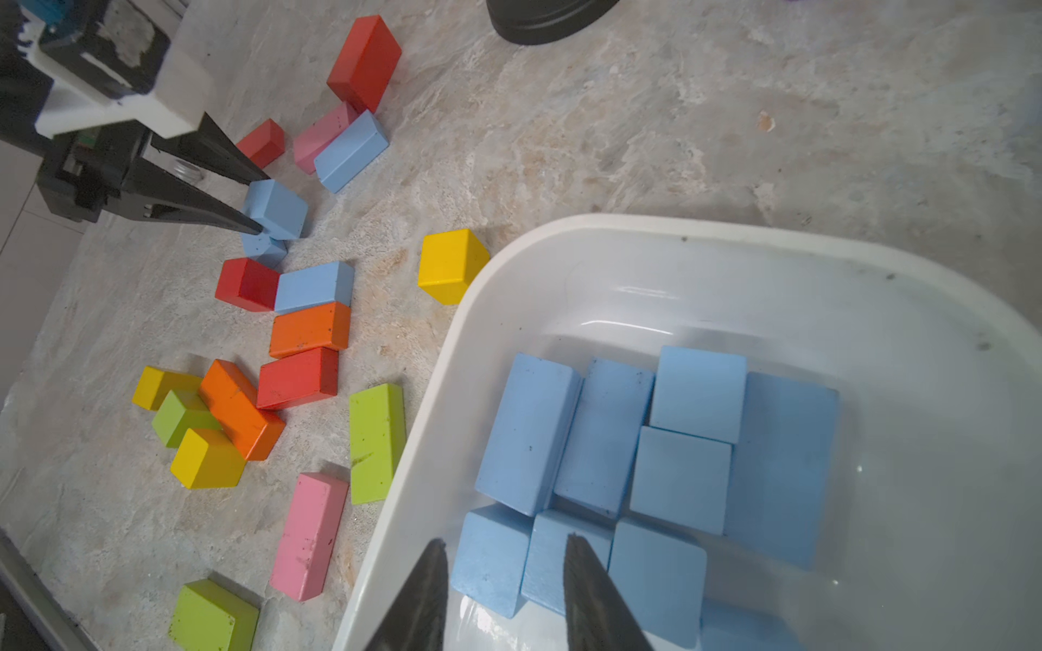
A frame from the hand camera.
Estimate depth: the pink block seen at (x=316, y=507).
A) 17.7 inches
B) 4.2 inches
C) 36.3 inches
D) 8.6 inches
D)
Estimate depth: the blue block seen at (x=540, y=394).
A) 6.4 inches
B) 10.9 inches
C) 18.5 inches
A)
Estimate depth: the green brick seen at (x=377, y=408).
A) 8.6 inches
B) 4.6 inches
A)
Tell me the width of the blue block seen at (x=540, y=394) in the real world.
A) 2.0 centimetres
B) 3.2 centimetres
B)
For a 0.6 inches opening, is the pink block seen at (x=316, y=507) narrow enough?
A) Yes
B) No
B)
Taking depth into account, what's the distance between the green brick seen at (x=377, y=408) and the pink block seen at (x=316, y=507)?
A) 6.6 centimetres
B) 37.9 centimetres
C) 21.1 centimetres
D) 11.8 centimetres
A)
